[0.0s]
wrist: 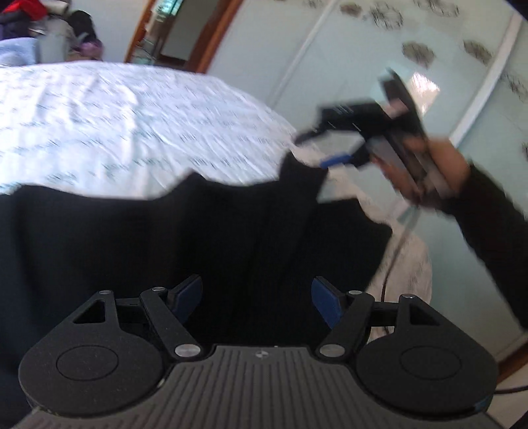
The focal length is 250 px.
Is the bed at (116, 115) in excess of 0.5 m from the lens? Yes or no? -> No
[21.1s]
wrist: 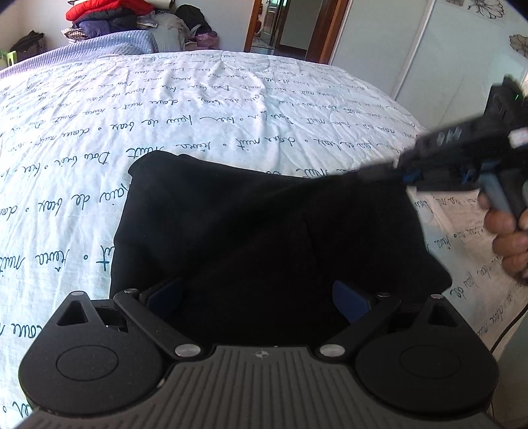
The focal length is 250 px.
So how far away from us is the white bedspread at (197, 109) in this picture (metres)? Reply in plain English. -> Somewhere near 0.333 m.
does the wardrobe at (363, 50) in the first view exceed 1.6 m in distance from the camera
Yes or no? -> No
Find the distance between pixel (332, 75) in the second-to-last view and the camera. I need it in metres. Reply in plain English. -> 0.819 m or so.
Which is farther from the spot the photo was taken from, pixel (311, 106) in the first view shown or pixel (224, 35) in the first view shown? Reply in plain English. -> It's pixel (224, 35) in the first view shown.
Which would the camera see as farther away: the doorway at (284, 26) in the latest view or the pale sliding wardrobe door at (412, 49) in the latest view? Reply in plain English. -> The doorway sits farther back.
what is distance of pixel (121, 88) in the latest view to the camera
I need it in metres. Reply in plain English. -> The camera is 0.365 m from pixel (121, 88) in the latest view.
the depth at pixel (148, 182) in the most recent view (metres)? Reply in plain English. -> It's about 0.191 m away.
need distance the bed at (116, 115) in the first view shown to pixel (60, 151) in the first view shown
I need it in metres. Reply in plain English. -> Best guess: 0.136 m.
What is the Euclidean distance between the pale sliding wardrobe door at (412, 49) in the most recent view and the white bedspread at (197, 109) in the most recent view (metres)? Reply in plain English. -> I get 1.047 m.
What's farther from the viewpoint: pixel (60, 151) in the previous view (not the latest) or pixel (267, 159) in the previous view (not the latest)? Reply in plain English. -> My answer is pixel (267, 159) in the previous view (not the latest).
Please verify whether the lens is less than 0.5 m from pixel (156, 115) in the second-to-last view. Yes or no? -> Yes
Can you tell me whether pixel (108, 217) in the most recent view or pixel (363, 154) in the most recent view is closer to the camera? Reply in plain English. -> It's pixel (108, 217) in the most recent view.
